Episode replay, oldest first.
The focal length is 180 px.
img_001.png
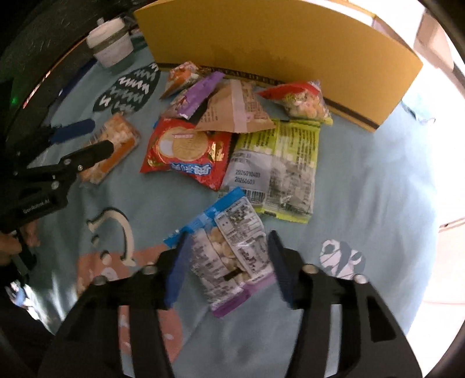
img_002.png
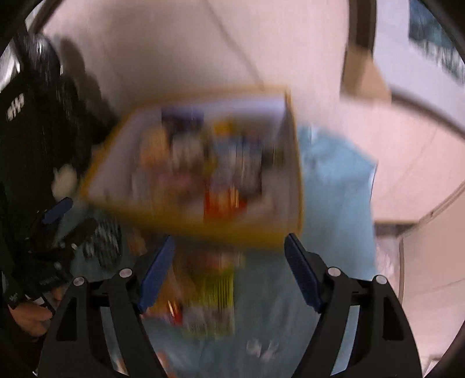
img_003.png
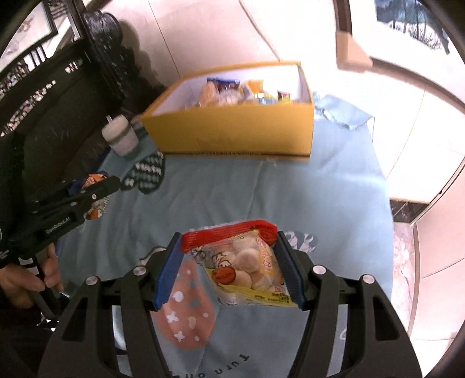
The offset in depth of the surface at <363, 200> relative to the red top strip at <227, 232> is 5 in.
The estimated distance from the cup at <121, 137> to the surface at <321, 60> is 22 in.
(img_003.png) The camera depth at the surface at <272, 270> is 4 in.
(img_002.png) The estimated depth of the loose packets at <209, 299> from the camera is 9 in.
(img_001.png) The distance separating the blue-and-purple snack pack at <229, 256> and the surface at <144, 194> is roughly 4 in.
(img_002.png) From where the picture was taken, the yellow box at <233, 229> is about 7 in away.
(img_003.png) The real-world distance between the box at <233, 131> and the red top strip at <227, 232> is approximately 9 in.
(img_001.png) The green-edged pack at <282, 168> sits 5 in from the camera.
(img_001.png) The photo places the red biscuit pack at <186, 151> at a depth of 6 in.
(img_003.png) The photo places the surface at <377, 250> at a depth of 7 in.
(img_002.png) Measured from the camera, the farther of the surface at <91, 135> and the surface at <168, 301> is the surface at <91, 135>.
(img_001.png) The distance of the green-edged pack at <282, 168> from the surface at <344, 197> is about 3 in.
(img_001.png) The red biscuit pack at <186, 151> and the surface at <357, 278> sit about 6 in from each other.
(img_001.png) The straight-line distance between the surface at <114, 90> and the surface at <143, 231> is 10 in.
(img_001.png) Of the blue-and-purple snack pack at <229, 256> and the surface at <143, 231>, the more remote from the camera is the surface at <143, 231>.
